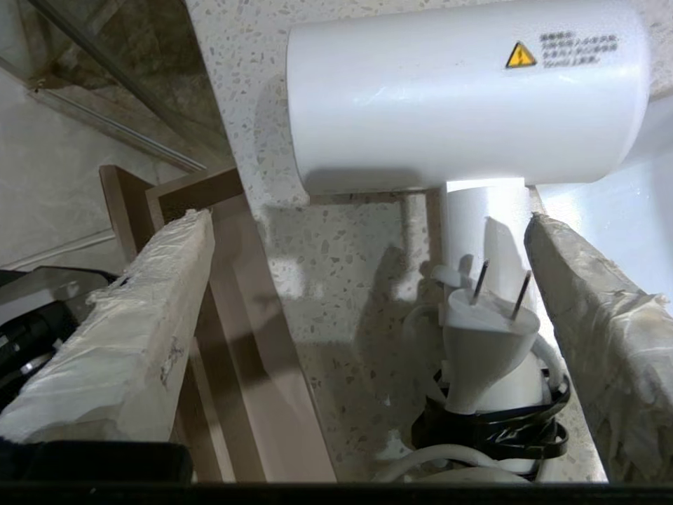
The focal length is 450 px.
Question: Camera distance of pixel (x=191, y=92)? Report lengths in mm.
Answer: Looks like 1078 mm.

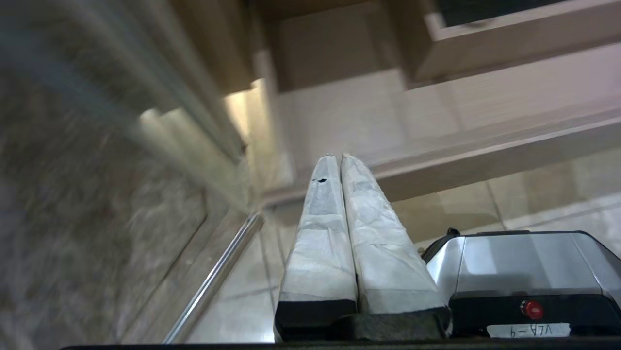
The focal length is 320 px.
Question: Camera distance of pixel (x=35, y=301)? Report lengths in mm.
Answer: Looks like 676 mm.

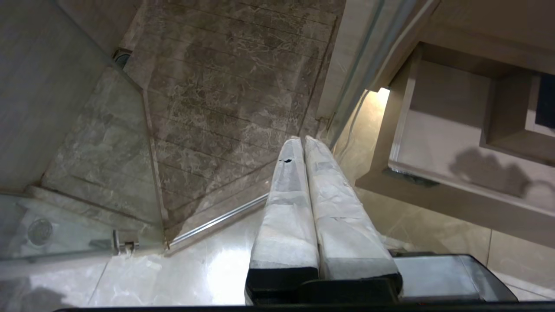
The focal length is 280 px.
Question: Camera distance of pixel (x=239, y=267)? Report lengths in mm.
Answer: Looks like 838 mm.

